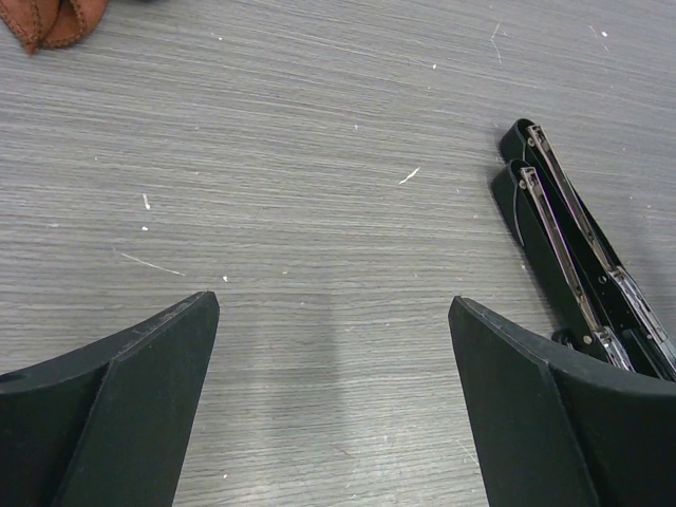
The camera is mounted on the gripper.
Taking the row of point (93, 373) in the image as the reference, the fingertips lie above it.
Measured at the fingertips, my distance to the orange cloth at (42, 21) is 10 inches.
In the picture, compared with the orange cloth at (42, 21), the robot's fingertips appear lower.
